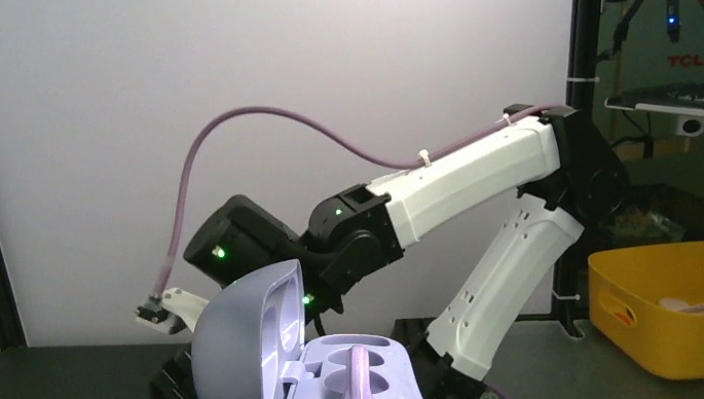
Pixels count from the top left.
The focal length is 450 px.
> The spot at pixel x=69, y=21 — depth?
approx. 699 mm
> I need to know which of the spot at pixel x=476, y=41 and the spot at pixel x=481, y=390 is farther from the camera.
the spot at pixel x=476, y=41
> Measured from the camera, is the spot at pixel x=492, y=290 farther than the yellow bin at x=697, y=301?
no
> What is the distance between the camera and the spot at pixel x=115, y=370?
approx. 726 mm
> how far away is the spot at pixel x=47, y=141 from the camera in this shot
approx. 756 mm
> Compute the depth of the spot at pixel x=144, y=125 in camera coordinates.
approx. 744 mm
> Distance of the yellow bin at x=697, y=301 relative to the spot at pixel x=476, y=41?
approx. 607 mm
